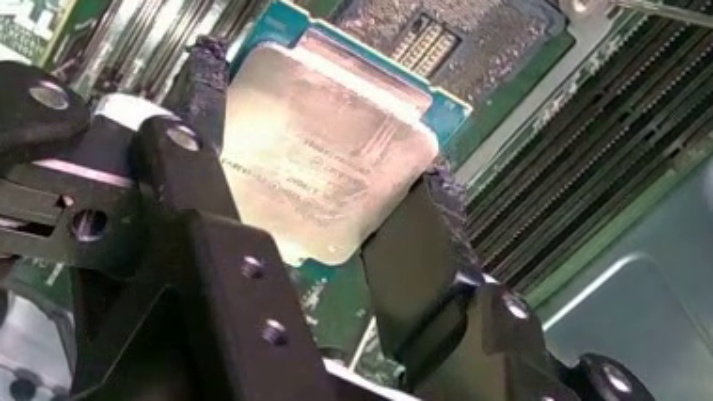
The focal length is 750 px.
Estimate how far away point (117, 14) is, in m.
0.197
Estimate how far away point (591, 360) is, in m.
0.117
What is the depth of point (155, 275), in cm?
9.2
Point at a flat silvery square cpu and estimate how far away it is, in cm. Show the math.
Location: (326, 157)
Edges: (232, 68), (399, 199)
Apparent size = sqrt((399 - 232)^2 + (199 - 68)^2) = 212 px
Real size ≈ 4.3 cm
Depth = focal length * real size / apparent size = 750 * 4.3 / 212 = 15.2 cm
